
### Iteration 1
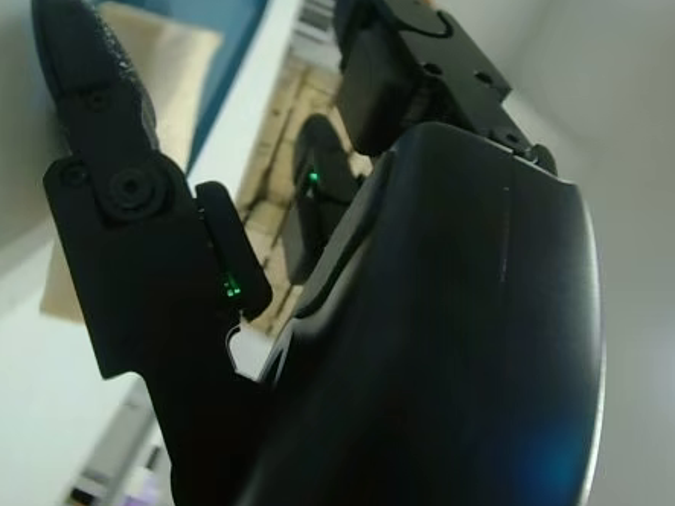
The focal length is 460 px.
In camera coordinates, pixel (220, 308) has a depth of 0.072m.

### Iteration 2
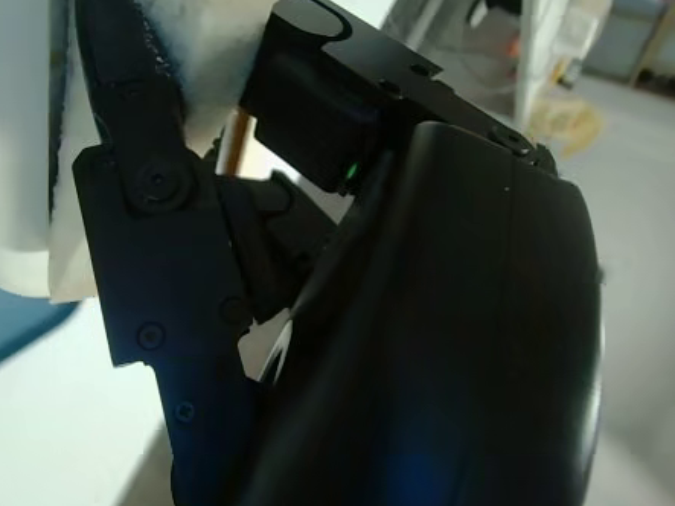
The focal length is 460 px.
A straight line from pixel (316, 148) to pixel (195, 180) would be 0.033m long.
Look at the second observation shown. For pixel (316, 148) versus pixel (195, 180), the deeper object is pixel (316, 148).
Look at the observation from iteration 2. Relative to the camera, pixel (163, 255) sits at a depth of 0.072m.

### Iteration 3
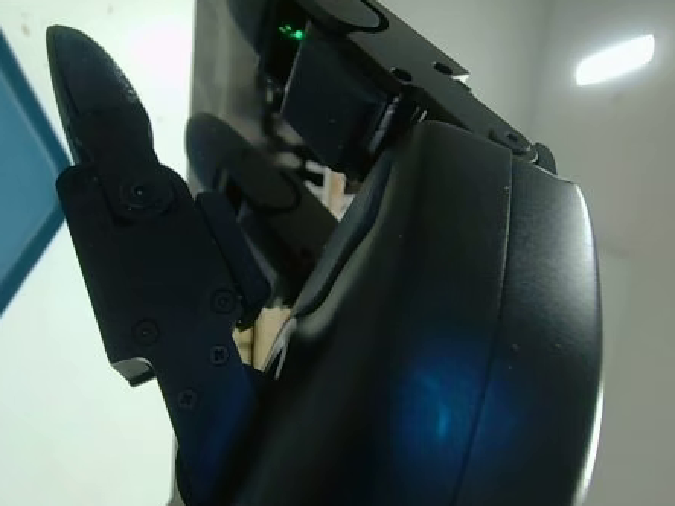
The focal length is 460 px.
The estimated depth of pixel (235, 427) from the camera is 0.068m.
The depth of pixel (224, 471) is 0.066m.
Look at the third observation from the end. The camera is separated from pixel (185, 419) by 0.068m.
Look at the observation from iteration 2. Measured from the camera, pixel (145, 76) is 0.080m away.
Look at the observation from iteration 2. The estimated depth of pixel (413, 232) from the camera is 0.066m.
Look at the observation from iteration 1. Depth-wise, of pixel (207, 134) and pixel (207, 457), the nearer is pixel (207, 457).
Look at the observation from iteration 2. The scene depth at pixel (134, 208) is 0.072m.
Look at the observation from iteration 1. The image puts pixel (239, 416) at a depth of 0.069m.
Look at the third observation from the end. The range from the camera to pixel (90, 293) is 0.068m.
